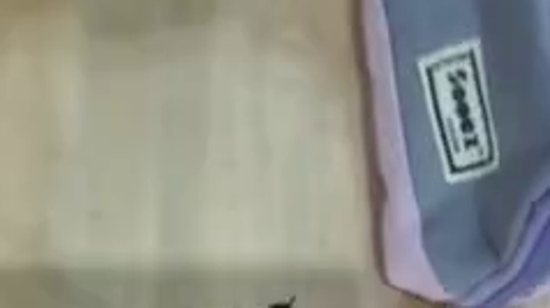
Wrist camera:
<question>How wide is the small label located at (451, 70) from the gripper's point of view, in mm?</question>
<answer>I'd say 18 mm.</answer>
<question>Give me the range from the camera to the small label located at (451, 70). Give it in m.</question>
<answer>Depth: 0.255 m.</answer>
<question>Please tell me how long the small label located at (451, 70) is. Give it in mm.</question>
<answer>Estimated 39 mm.</answer>
